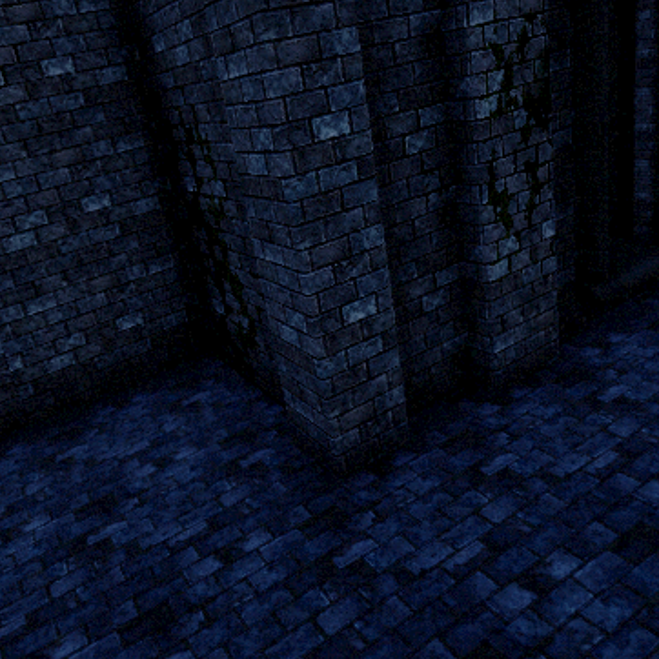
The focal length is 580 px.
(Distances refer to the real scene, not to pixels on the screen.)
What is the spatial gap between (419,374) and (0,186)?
4.83m

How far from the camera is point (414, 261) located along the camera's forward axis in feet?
18.0

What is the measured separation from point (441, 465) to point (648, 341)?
9.62 feet

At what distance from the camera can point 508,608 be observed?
4.03 meters

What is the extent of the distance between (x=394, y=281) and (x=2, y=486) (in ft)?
14.5

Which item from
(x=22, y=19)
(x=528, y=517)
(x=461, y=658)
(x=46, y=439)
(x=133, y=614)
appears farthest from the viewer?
(x=46, y=439)

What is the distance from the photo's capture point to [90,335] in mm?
6831

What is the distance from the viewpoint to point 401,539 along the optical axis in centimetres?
460

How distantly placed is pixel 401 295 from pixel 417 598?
2470 mm

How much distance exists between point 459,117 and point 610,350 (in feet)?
10.0

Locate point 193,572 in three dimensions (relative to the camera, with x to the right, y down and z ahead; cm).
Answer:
(-106, 182, 447)

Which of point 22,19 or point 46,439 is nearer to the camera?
point 22,19

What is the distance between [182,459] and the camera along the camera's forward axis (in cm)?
575

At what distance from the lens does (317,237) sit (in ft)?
14.5

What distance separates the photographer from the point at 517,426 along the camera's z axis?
5.67 m

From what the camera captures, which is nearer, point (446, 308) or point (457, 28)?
point (457, 28)

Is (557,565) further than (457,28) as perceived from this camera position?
No

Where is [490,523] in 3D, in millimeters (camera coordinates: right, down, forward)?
(1117, 1382, 4665)

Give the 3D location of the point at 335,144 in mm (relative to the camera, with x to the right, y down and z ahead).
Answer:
(25, -1390, 4296)

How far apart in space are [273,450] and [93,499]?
1.76 meters

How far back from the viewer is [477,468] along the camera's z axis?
5213mm

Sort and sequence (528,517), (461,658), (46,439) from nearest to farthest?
1. (461,658)
2. (528,517)
3. (46,439)

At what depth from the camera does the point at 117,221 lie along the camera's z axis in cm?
663
